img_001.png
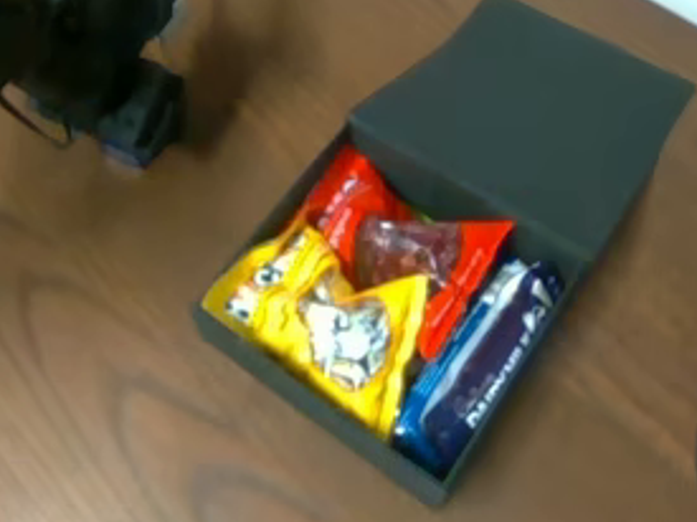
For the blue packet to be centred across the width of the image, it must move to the left.
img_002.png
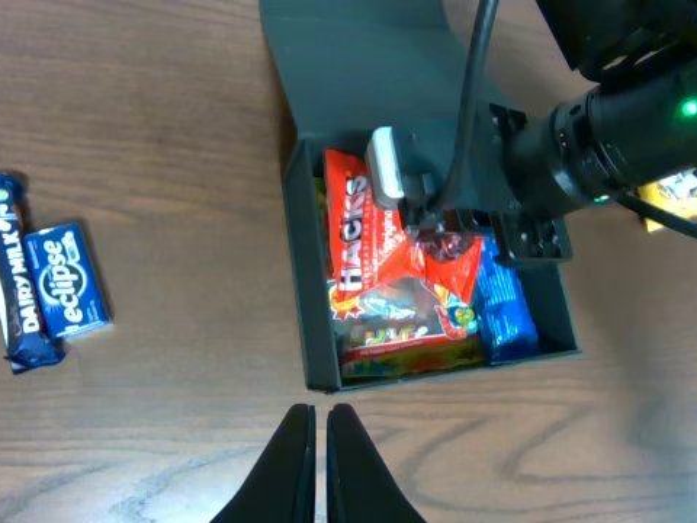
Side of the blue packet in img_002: right.
